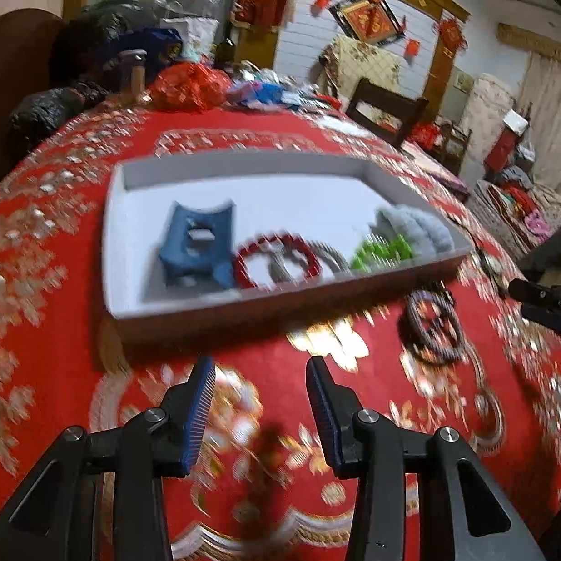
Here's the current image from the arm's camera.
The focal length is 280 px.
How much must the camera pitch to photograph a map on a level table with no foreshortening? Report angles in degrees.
46°.
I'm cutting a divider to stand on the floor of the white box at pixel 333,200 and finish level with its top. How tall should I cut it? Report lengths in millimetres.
32 mm.
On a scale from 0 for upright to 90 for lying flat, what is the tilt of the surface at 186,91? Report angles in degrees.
40°.
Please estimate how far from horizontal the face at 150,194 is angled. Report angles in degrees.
3°.
